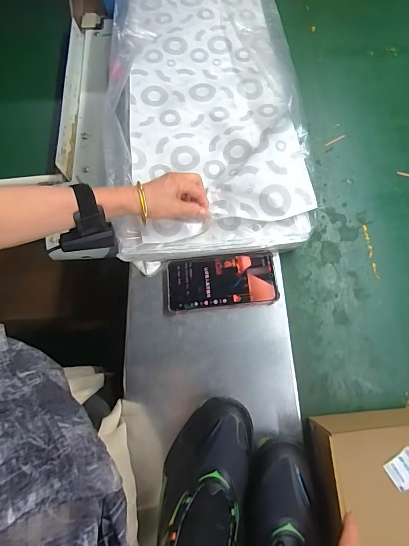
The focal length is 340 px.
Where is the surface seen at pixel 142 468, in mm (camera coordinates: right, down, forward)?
(-78, 249, 520)

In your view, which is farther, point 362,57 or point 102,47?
point 102,47

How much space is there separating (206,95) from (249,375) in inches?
18.47

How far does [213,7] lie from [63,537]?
81.0cm

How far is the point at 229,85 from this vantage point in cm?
57.1

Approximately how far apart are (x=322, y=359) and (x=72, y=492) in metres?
0.383

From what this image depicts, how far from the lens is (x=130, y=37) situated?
1.943 feet

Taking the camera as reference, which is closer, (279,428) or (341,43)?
(279,428)

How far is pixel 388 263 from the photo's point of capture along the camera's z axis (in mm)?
551

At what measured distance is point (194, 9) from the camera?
0.620 meters

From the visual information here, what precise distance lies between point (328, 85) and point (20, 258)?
90.4 cm

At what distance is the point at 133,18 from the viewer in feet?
1.982

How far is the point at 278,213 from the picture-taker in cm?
50.0

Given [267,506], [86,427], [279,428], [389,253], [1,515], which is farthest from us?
[389,253]

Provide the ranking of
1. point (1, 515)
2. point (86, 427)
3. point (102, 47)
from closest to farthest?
point (1, 515)
point (86, 427)
point (102, 47)

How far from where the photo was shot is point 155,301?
0.533 meters

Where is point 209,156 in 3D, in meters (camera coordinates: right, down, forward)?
(0.011, -0.202, 0.542)

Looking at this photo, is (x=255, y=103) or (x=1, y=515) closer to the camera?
(x=1, y=515)

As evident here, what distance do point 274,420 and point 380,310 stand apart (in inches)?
9.15

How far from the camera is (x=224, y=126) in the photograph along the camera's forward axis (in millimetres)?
550

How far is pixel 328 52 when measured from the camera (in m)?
0.671

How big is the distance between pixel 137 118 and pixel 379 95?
0.502m

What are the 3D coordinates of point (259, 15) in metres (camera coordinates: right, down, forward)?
(0.115, -0.533, 0.604)
